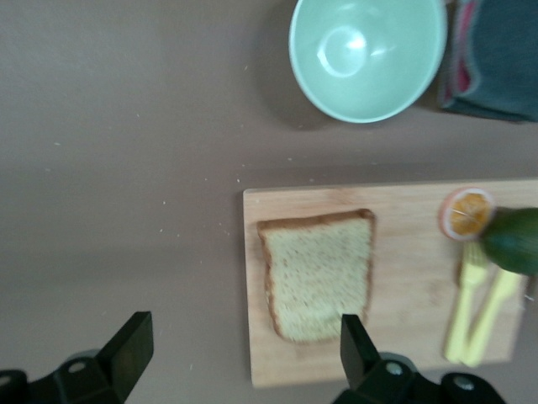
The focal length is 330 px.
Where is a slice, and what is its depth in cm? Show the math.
Position in the image: (318, 256)
Edges: (266, 284), (369, 271)
Size in the image = √((369 − 266)² + (284 − 271)²) = 104 px
Real size ≈ 10.8 cm
Depth = focal length × real size / size in the image = 330 × 10.8 / 104 = 34.3 cm
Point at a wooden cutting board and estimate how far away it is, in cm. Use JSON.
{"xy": [415, 260], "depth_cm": 35.3}
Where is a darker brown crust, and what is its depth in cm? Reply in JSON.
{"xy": [264, 226], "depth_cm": 31.6}
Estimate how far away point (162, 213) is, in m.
0.322
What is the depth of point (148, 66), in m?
0.284
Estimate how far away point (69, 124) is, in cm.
29.0
